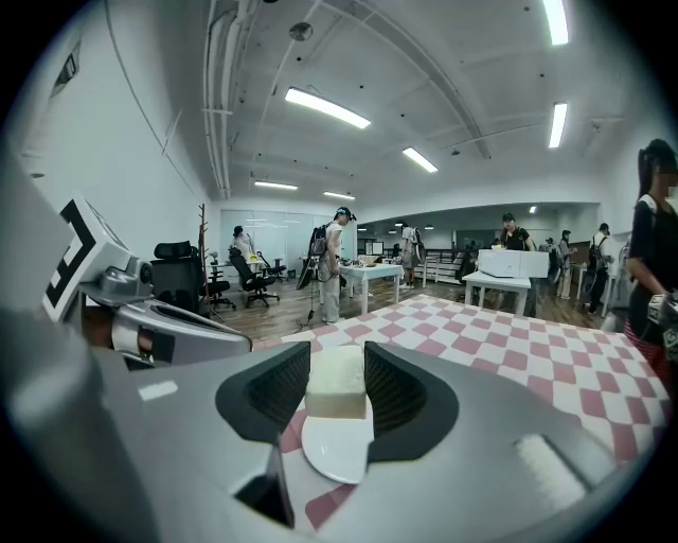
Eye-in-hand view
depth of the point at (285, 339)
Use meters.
about 0.430 m
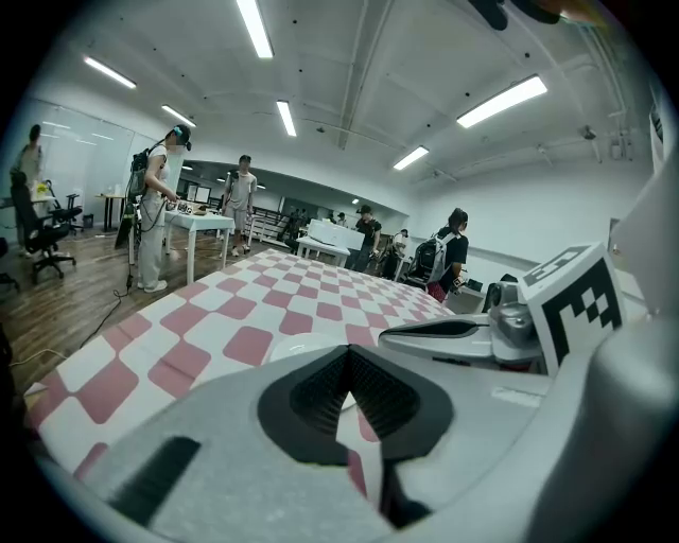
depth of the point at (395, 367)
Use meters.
about 0.072 m
